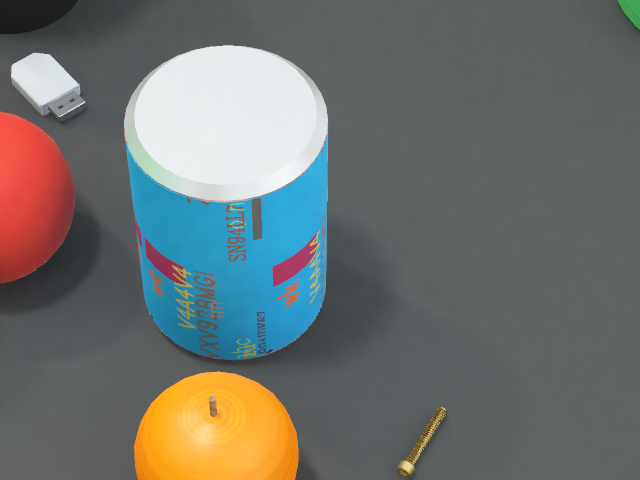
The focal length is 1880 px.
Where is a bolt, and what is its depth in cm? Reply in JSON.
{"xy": [421, 443], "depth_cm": 72.0}
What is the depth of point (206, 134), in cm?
67.5
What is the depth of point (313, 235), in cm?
70.8
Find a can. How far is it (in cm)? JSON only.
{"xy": [230, 199], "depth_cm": 66.2}
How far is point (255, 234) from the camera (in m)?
0.680
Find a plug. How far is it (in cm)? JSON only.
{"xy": [47, 86], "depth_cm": 82.4}
